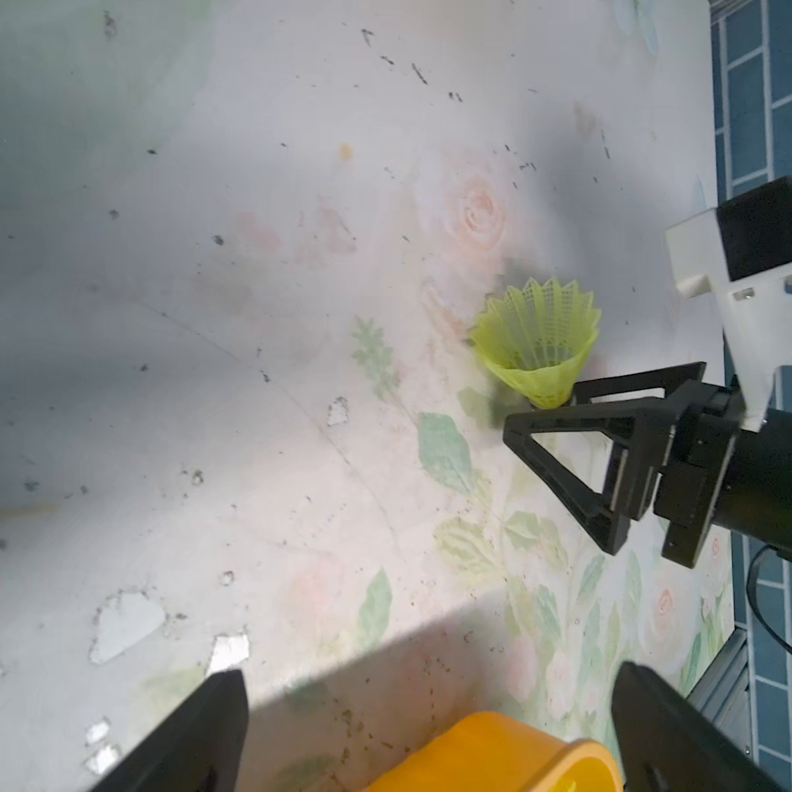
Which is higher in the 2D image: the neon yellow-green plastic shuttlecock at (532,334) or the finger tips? In the 2D image, the neon yellow-green plastic shuttlecock at (532,334) appears higher than the finger tips.
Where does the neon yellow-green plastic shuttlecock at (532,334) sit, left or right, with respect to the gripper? right
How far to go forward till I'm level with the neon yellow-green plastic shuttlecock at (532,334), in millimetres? That'd be 179 millimetres.
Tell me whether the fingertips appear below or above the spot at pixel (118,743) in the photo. The fingertips appear above the spot at pixel (118,743) in the photo.
